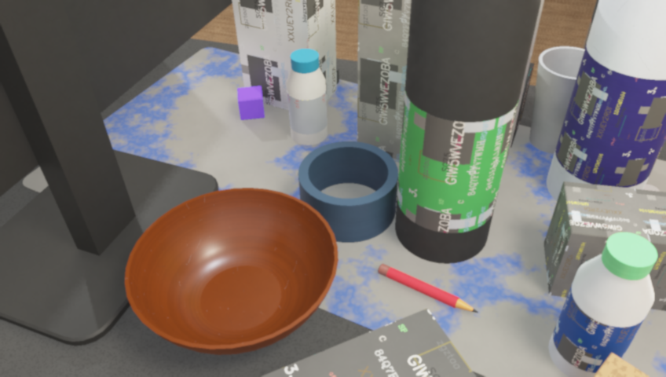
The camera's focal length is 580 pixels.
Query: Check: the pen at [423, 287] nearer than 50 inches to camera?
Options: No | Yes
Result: Yes
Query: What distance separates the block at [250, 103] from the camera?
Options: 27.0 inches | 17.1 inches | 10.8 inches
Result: 27.0 inches
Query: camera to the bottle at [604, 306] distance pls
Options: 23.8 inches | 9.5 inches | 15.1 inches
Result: 15.1 inches
